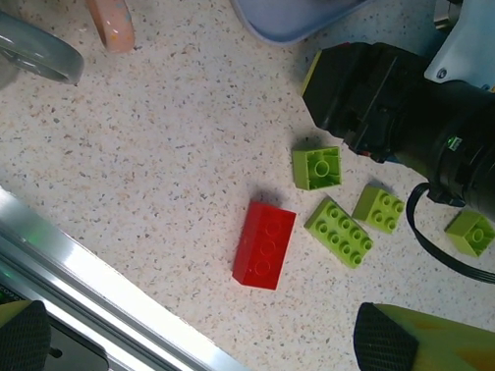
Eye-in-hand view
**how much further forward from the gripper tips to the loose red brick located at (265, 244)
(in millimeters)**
~175 millimeters

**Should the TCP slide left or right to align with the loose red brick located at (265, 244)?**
right

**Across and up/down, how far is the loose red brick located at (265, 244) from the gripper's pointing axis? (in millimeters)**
49 millimeters to the right / 105 millimeters down

